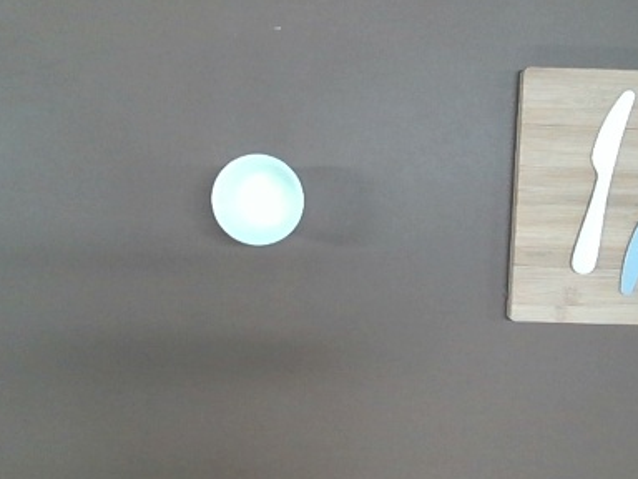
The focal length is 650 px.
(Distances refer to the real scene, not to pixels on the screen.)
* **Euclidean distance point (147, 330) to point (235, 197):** 18.5cm
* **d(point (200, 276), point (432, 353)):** 24.0cm
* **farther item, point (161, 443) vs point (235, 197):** point (161, 443)
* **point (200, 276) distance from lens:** 63.4cm
